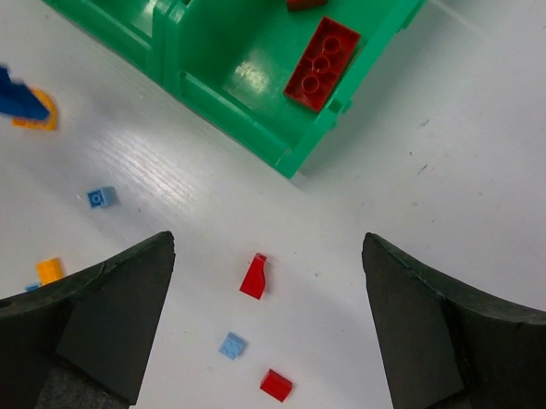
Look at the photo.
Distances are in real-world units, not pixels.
Distance (the spot at pixel 78,369, the spot at pixel 302,235): 9.3 inches
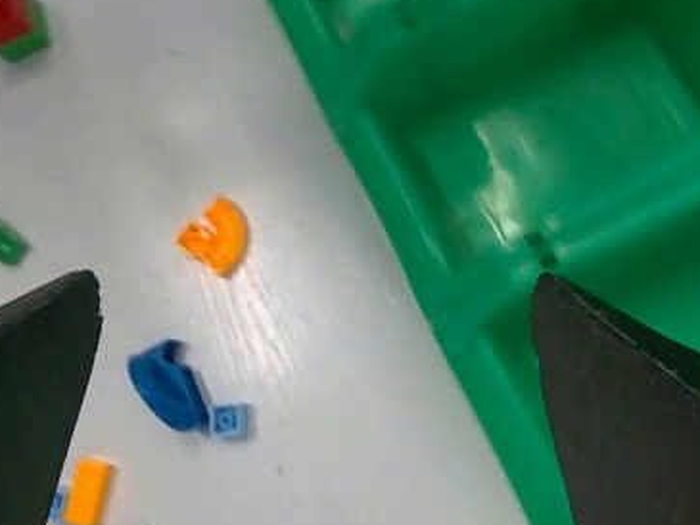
Distance (the spot at pixel 192,8, the spot at pixel 530,60): 8.1 inches
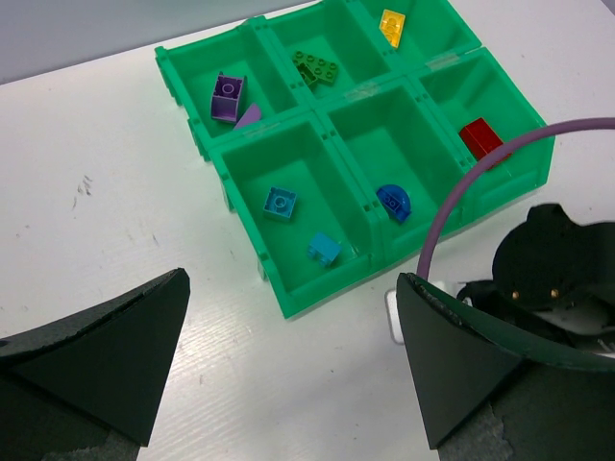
Distance (the spot at pixel 39,303, the spot at pixel 295,317): 10.5 inches
